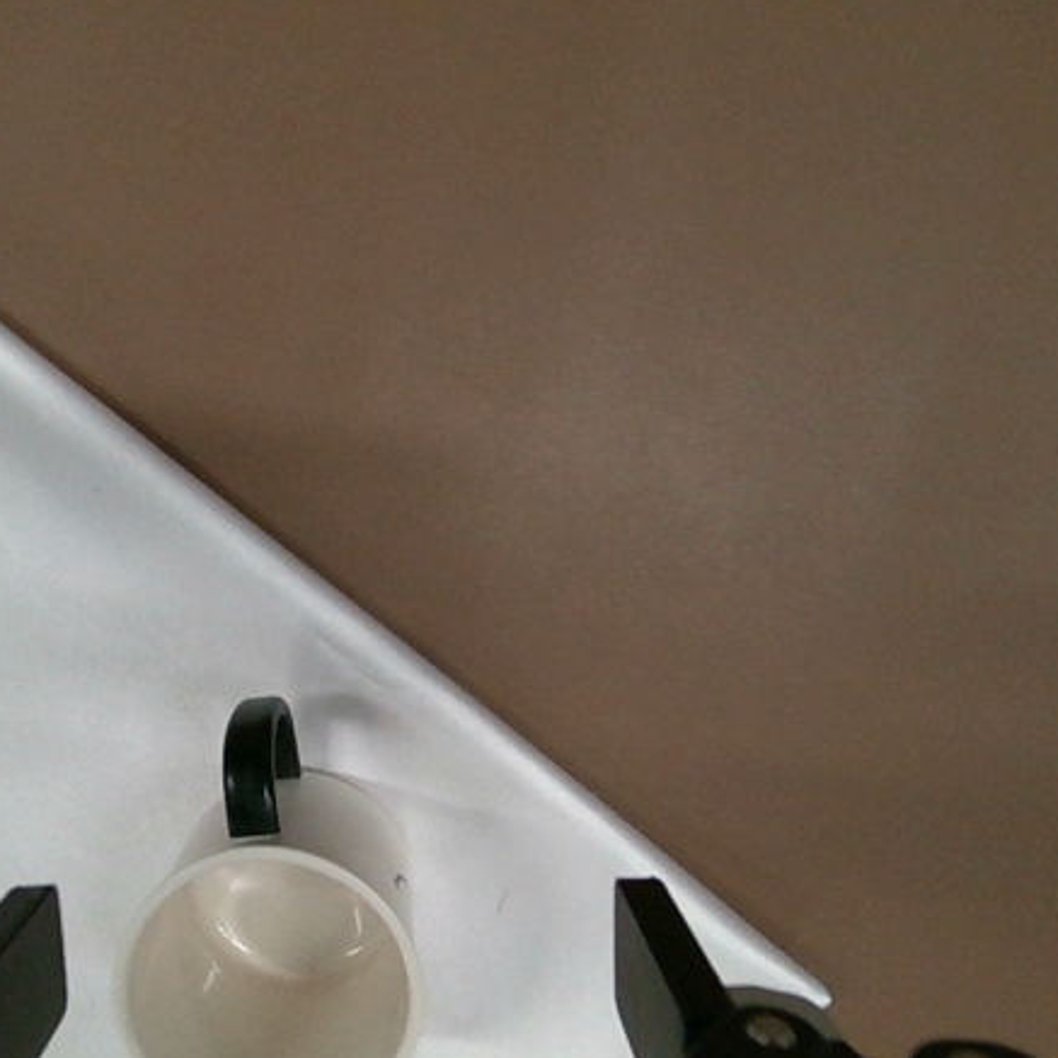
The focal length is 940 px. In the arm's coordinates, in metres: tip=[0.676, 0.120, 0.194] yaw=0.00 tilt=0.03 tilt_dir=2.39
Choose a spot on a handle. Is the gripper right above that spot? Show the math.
Handle: at (260, 737)
Spot straight below the gripper: (380, 663)
Gap right in the image ≈ -0.036 m
Gap up in the image ≈ -0.010 m
Image right, in the arm's axes = (cos(yaw), sin(yaw)) = (cos(0.00), sin(0.00)) = (1.000, 0.000)
Image up, in the arm's axes = (-sin(yaw), cos(yaw)) = (0.000, 1.000)
Move = gap right × image right + gap up × image up = -0.036 × (1.000, 0.000) + (-0.010) × (0.000, 1.000) = (-0.036, -0.010) m
Goal = tip + move = (0.676, 0.120) + (-0.036, -0.010) = (0.640, 0.110) m
Distance to move = √((-0.036)² + (-0.010)²) = 0.037 m
Lined up (within 0.02 m)? 0.037 ≥ 0.02, so no
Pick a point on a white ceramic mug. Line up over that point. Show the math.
White ceramic mug: at (269, 986)
Spot straight below the gripper: (380, 663)
Gap right in the image ≈ -0.044 m
Gap up in the image ≈ -0.125 m
Image right, in the arm's axes = (cos(yaw), sin(yaw)) = (cos(0.00), sin(0.00)) = (1.000, 0.000)
Image up, in the arm's axes = (-sin(yaw), cos(yaw)) = (0.000, 1.000)
Move = gap right × image right + gap up × image up = -0.044 × (1.000, 0.000) + (-0.125) × (0.000, 1.000) = (-0.044, -0.125) m
Goal = tip + move = (0.676, 0.120) + (-0.044, -0.125) = (0.632, -0.005) m
Distance to move = √((-0.044)² + (-0.125)²) = 0.133 m
Already lined up (within 0.02 m)? 0.133 ≥ 0.02, so no
